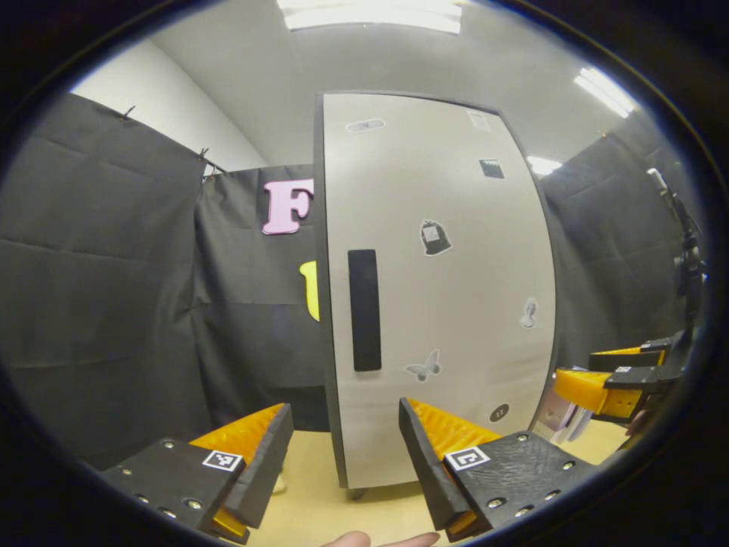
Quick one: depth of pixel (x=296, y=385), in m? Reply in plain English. The depth of pixel (x=296, y=385) is 0.869 m.
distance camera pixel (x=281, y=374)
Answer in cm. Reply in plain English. Pixel (x=281, y=374) lies at roughly 87.2 cm from the camera.
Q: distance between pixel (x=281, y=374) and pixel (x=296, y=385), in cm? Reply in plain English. The direct distance between pixel (x=281, y=374) and pixel (x=296, y=385) works out to 8.3 cm.
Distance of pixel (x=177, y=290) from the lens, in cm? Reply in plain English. The depth of pixel (x=177, y=290) is 86.3 cm.
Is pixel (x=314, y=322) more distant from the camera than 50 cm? yes
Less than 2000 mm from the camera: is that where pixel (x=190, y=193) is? yes
